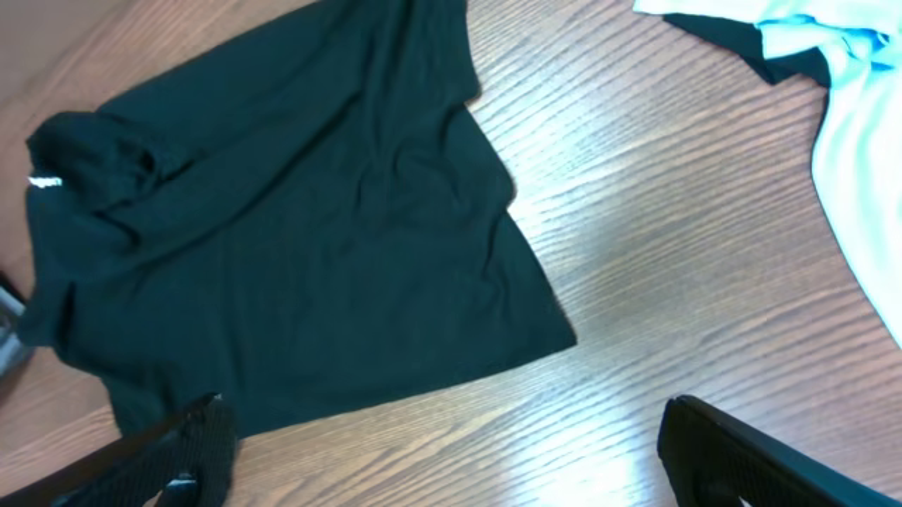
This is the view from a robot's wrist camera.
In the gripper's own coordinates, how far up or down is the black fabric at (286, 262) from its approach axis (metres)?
Down 0.129 m
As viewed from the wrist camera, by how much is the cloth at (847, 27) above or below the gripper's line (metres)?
Up 0.082 m
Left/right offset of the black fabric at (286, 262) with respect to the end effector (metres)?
Left 0.163 m
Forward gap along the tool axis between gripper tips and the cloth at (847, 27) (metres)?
About 0.268 m
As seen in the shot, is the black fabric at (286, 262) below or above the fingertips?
Above
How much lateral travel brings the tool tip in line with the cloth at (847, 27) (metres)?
Right 0.266 m
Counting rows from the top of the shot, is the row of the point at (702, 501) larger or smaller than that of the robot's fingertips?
Larger
